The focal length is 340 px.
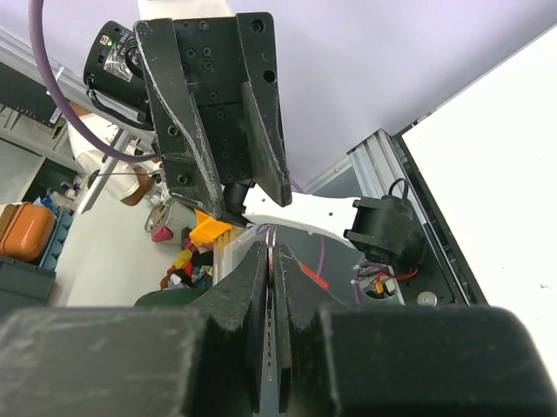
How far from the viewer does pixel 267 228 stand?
82.9 cm

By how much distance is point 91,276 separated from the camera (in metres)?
2.189

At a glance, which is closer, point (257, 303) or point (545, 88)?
point (257, 303)

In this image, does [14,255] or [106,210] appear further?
[106,210]

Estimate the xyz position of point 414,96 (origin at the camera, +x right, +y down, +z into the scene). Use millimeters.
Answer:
(269, -216, 665)

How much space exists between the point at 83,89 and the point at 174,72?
1.613 feet

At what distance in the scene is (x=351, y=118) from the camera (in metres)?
0.692

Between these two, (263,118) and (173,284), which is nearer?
(263,118)

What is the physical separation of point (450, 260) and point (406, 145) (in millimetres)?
249

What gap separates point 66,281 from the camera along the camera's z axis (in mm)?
2066

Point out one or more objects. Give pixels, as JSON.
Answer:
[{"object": "thin metal keyring", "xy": [272, 261]}]

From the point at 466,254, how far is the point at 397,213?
0.134 meters

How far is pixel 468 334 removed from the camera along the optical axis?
0.032 m

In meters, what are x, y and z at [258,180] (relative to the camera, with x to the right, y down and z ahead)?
(-0.011, -0.017, 0.212)

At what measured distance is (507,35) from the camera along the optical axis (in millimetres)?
587

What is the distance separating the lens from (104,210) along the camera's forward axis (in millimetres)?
2532

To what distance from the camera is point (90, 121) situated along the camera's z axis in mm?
1307

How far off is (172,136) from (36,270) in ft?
7.120
